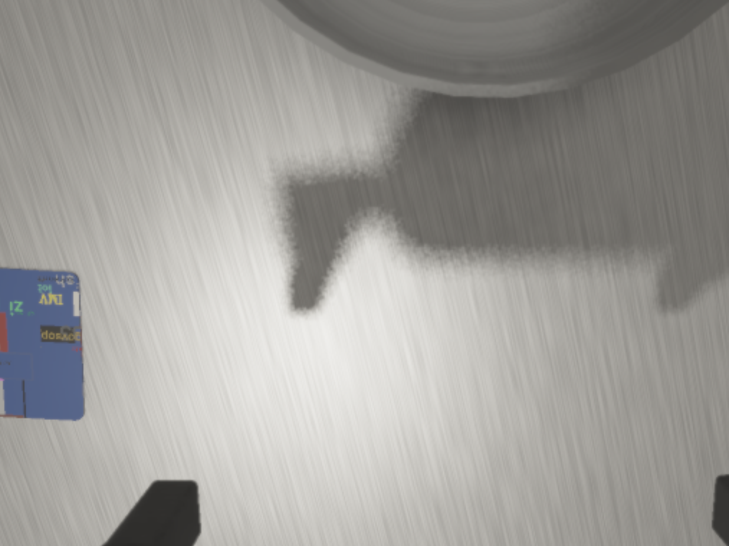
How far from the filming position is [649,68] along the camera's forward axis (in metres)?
0.170

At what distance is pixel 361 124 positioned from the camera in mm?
181

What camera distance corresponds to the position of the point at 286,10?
13.8cm

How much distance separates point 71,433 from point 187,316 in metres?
0.062

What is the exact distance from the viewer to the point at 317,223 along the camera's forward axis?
18.9 centimetres

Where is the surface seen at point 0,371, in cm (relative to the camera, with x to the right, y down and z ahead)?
(-12.7, 3.4, 20.8)

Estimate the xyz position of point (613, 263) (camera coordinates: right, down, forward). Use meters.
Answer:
(0.084, -0.003, 0.184)

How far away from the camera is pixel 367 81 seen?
0.178 m

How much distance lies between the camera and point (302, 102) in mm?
181

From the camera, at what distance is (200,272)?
196 mm

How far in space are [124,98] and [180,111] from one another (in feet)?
0.061

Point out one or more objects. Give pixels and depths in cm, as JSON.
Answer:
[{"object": "card", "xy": [12, 344], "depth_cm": 20.5}]

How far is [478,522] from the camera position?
20.7 centimetres

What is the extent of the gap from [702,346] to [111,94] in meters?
0.215
